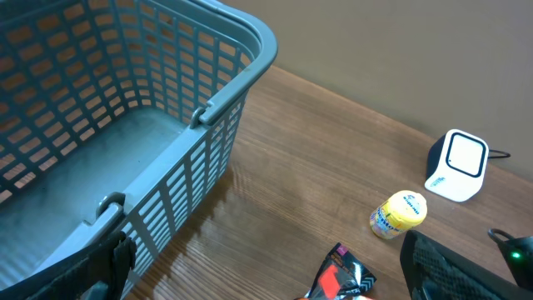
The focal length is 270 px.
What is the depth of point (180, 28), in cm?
38.8
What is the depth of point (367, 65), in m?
0.641
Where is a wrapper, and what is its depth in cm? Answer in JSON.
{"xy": [337, 277], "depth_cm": 41.5}
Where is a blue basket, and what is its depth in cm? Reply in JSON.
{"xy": [251, 50], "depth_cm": 33.7}
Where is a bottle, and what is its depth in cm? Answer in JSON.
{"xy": [399, 213], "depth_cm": 43.0}
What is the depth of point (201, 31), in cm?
36.6
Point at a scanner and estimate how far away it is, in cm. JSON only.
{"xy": [457, 163], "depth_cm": 53.8}
